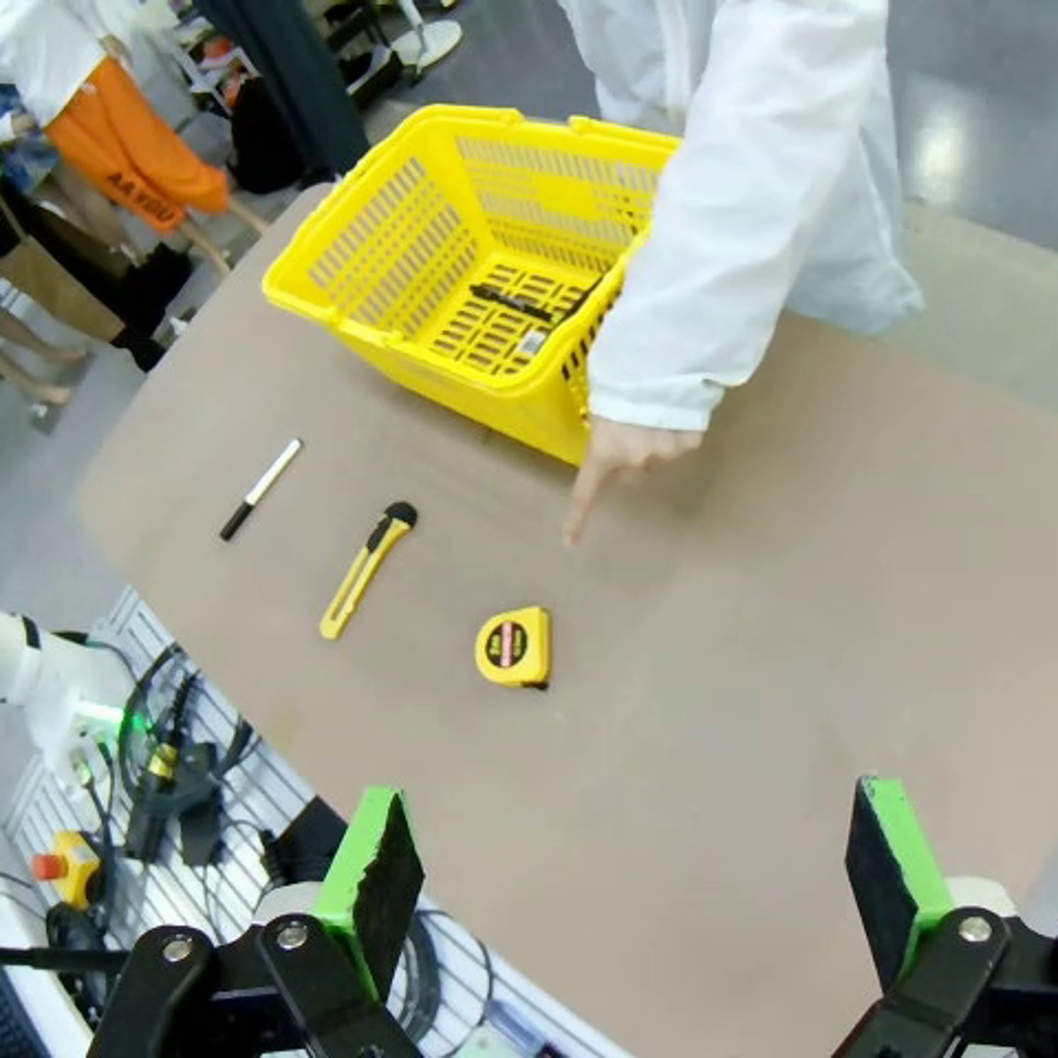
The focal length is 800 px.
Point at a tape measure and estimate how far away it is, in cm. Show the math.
Position in the image: (514, 640)
Endpoints: (513, 611), (513, 686)
Size in the image = 686 - 611 = 75 px
Real size ≈ 6.0 cm
Depth = focal length × real size / size in the image = 800 × 6.0 / 75 = 64.0 cm
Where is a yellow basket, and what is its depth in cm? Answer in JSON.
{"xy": [486, 221], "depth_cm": 80.1}
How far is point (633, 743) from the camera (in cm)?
58.9
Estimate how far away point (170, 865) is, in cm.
81.0
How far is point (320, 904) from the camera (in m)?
0.098
